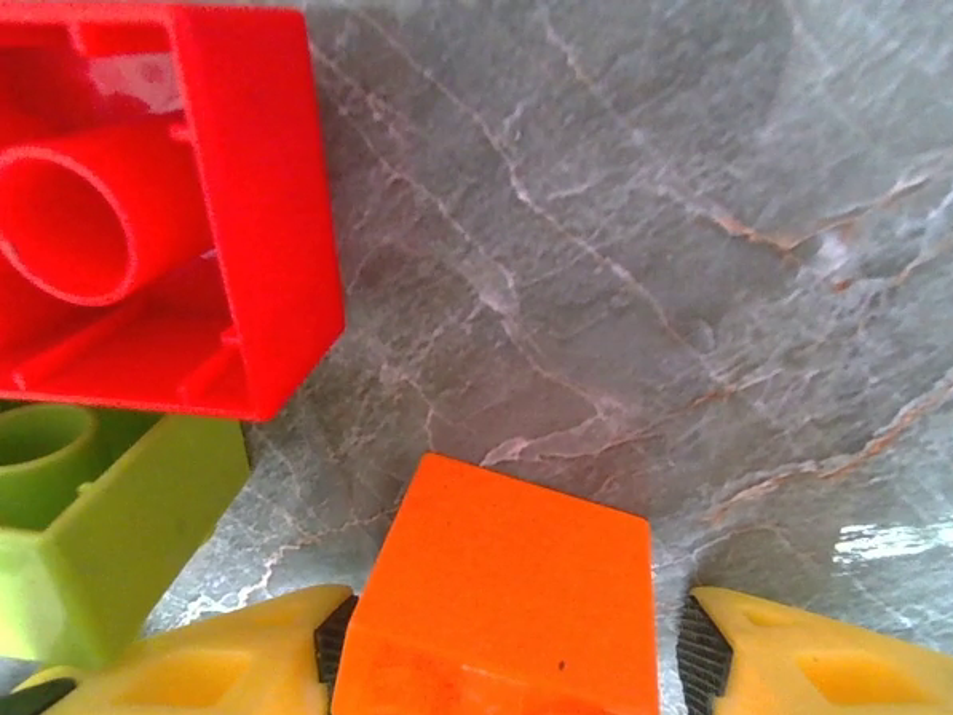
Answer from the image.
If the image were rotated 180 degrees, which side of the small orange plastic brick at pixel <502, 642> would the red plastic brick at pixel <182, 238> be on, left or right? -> right
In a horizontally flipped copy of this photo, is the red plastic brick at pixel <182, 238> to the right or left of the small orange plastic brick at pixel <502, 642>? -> right
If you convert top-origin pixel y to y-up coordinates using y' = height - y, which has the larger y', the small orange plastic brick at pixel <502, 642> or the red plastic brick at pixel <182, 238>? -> the red plastic brick
